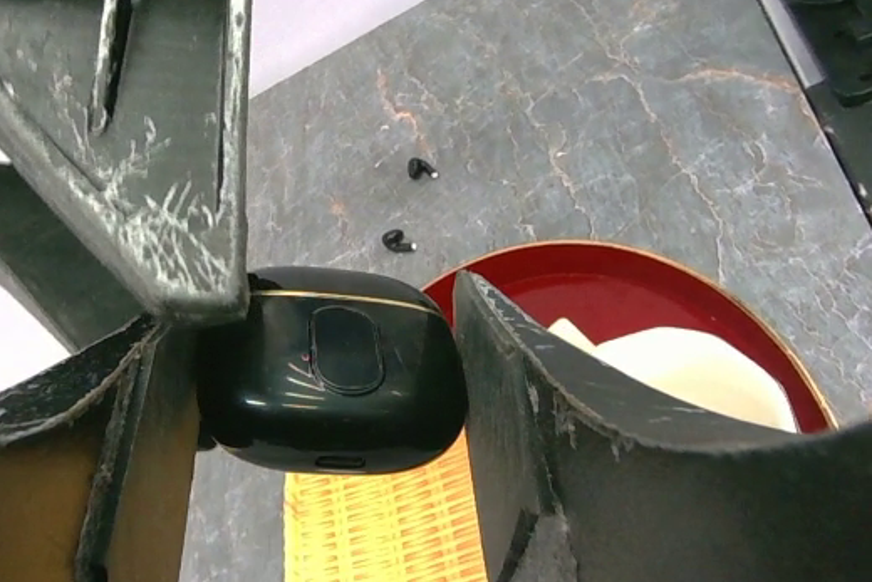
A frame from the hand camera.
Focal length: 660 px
| grip width for the glossy black egg-shaped case | 5 cm |
